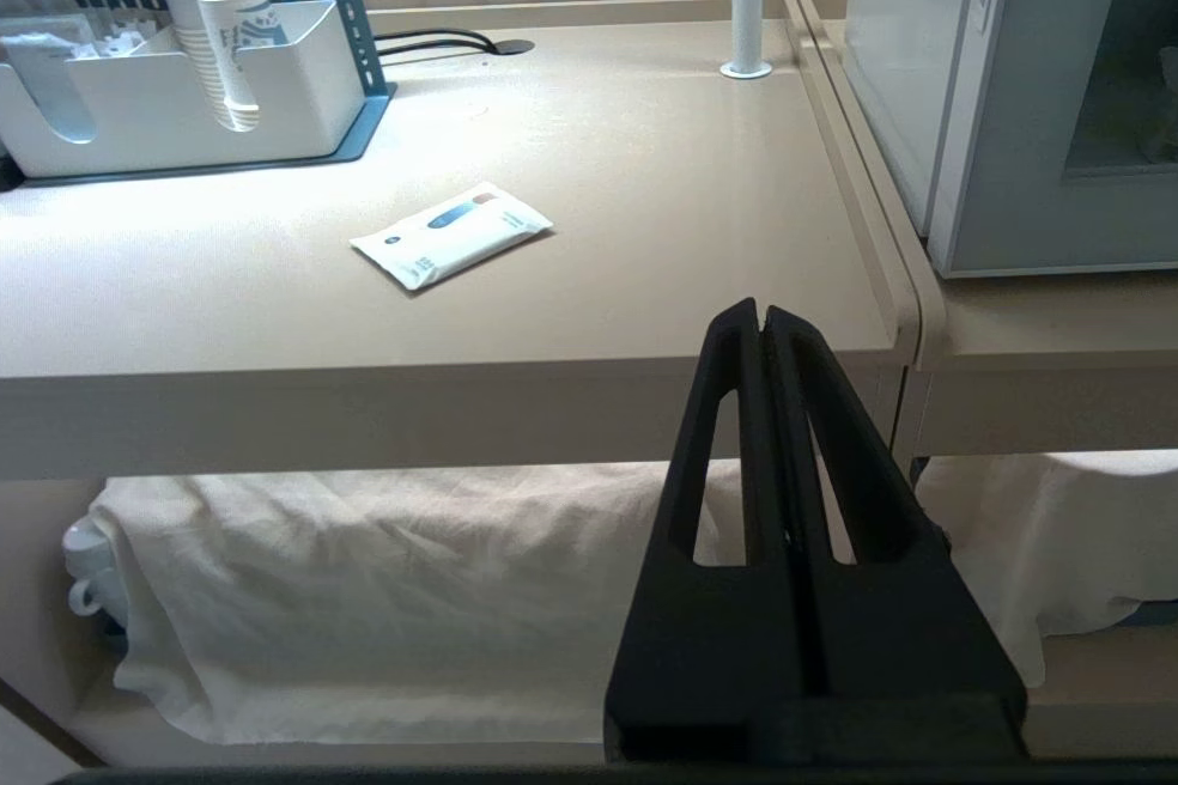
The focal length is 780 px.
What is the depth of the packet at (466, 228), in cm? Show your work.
Physical size ≈ 12.0 cm
Edge pixels: (380, 266), (524, 204)
Size in pixels = √((524 − 380)² + (266 − 204)²) = 157 px
Depth = focal length × physical size / size in pixels = 780 × 12.0 / 157 = 59.6 cm
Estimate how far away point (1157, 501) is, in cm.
74.9
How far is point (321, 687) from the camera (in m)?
0.838
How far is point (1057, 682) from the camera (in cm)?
82.8
